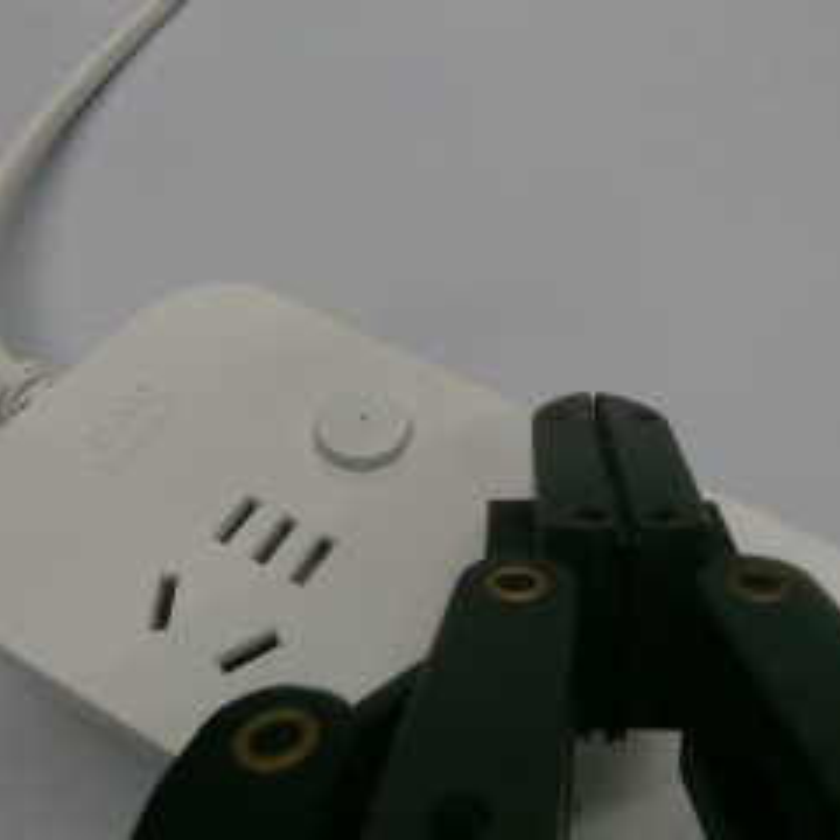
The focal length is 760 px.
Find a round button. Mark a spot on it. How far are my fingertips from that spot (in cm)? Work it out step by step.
Where the fingertips would meet: at (579, 471), depth: about 11.4 cm
Round button: at (362, 428), depth: about 11.5 cm
Forward = object depth - fingertip depth = 11.5 - 11.4 = 0.1 cm
Right of the fingertips: about -3.3 cm
Down from the fingertips: about -0.6 cm
Distance = sqrt(forward^2 + right^2 + down^2) = sqrt(0.1^2 + (-3.3)^2 + (-0.6)^2) = 3.4 cm
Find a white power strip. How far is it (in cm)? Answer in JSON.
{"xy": [197, 540], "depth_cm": 10.4}
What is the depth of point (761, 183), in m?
0.215
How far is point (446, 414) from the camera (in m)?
0.121
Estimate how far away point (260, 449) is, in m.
0.114
